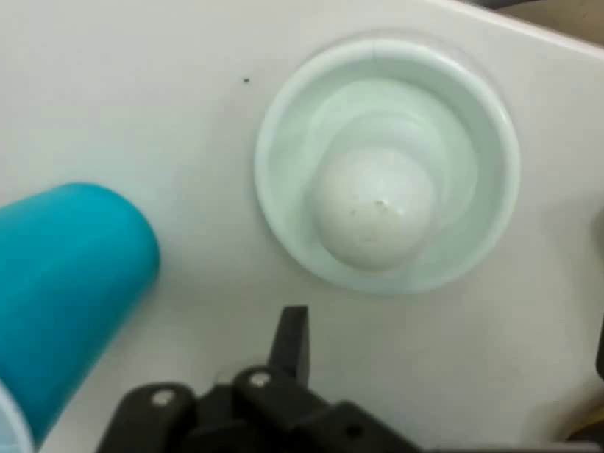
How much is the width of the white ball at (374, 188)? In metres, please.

approximately 0.040m

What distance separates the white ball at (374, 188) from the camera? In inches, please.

approximately 6.5in

